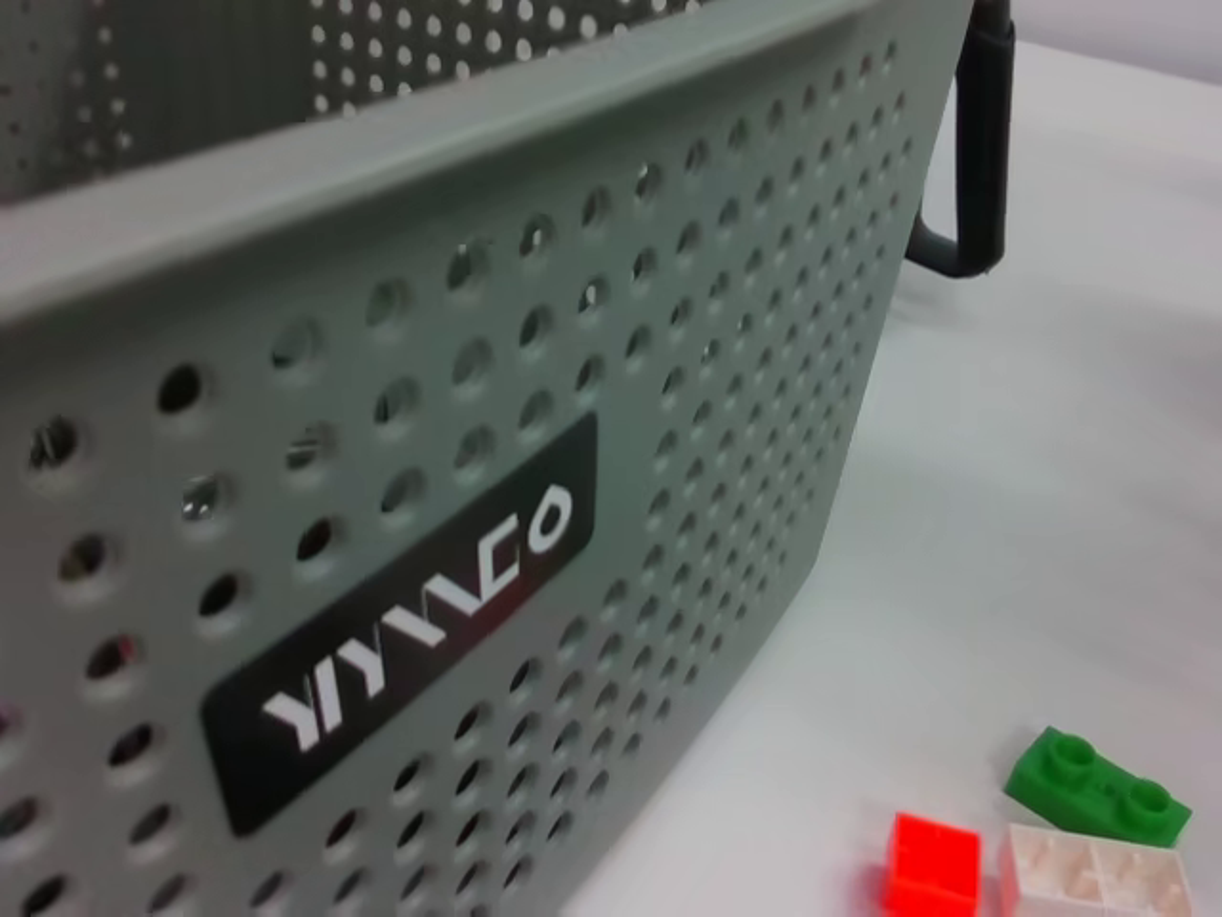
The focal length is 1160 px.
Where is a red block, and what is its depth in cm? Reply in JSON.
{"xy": [936, 858], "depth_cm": 21.6}
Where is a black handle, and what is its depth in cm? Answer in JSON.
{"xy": [986, 58], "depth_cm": 36.2}
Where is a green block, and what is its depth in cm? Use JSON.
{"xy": [1062, 782], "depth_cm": 23.6}
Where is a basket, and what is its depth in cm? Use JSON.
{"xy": [430, 411], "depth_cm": 11.2}
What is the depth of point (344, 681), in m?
0.118
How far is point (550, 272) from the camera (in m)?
0.119
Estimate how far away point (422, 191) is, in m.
0.096
